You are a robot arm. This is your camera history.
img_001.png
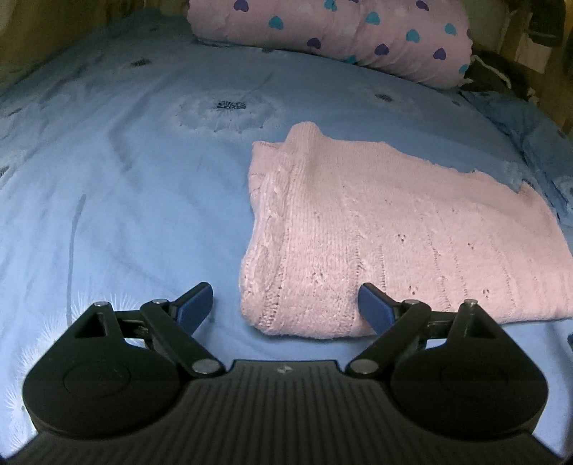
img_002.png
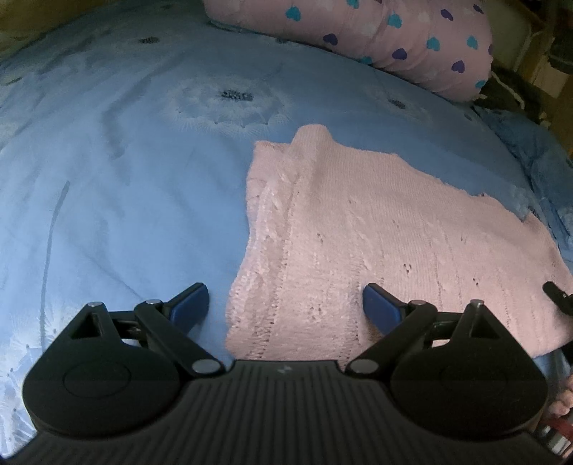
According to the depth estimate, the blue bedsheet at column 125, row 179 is 0.213m from the camera.
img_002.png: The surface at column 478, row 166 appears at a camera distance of 0.393m.
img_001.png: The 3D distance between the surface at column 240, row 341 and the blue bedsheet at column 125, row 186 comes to 0.197m.
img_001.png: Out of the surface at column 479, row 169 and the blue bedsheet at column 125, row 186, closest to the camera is the blue bedsheet at column 125, row 186.
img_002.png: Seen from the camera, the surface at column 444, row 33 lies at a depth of 0.491m.
